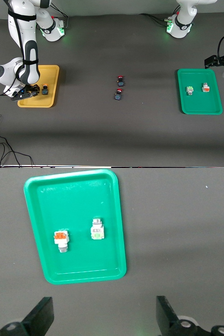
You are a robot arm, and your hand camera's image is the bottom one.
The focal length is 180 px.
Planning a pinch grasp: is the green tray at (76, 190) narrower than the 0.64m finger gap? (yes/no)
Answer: Yes.
